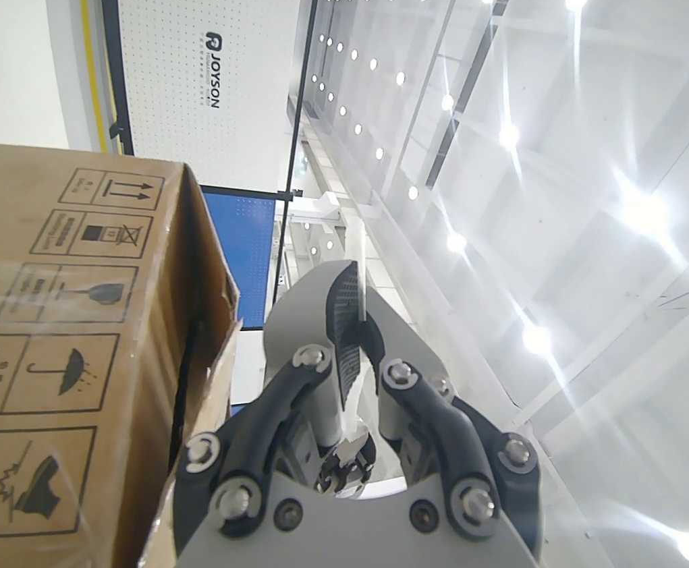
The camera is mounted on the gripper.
1. depth of the spot at x=331, y=504
Answer in millimeters. No need to be exact. Just the number.
60
2. From where this photo was taken, how far away is the spot at x=86, y=56? Answer in millimeters. No need to be exact. Just the number.
1603
3. Could you figure out which of the spot at x=236, y=146 and the spot at x=416, y=446 is farther away?
spot at x=236, y=146
